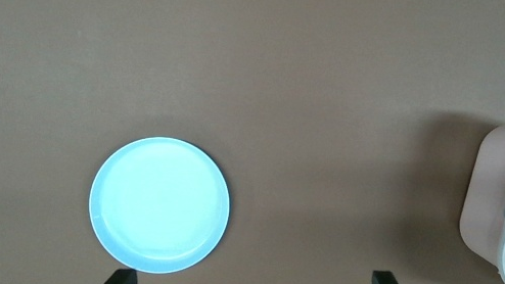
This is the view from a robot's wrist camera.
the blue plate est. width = 186 mm
